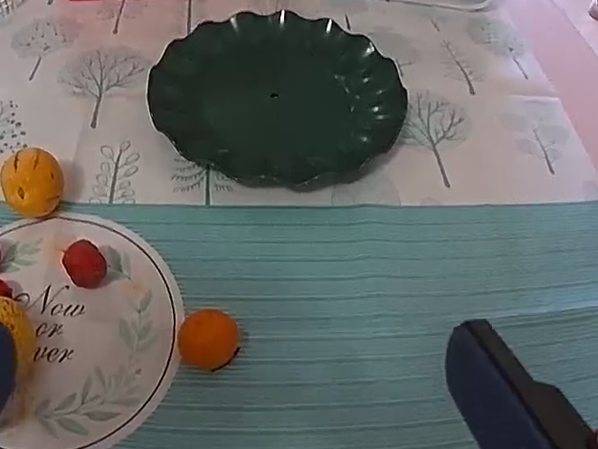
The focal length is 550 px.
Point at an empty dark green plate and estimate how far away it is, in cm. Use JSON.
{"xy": [278, 110], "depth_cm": 50.3}
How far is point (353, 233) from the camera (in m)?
0.422
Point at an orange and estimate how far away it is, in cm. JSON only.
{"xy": [207, 339], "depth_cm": 33.4}
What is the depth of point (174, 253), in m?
0.411
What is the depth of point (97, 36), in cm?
60.0
